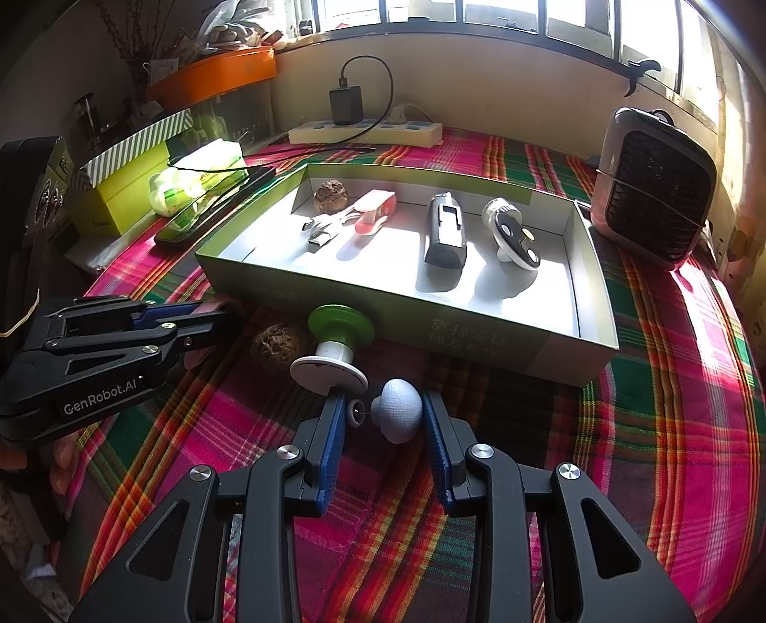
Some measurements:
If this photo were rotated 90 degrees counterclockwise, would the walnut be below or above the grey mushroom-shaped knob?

below

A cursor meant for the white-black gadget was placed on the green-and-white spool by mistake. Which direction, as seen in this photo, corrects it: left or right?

right

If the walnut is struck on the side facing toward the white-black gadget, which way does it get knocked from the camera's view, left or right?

left

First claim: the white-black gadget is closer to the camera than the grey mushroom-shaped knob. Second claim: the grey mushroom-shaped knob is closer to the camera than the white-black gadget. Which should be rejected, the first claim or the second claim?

the first claim

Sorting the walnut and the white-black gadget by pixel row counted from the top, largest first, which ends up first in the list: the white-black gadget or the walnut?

the walnut

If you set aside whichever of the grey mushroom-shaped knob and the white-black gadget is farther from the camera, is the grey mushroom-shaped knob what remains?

yes

